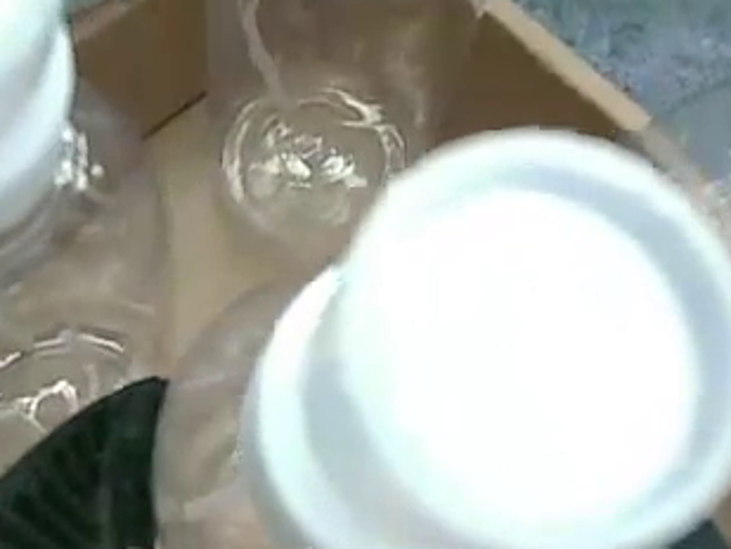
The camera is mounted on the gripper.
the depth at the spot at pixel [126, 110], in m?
Roughly 0.196 m
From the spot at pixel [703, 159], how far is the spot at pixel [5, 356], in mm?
Roughly 75 mm
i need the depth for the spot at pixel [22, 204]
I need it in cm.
Roughly 8.3 cm
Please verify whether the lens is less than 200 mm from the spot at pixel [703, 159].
Yes
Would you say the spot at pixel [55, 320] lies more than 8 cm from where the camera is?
Yes
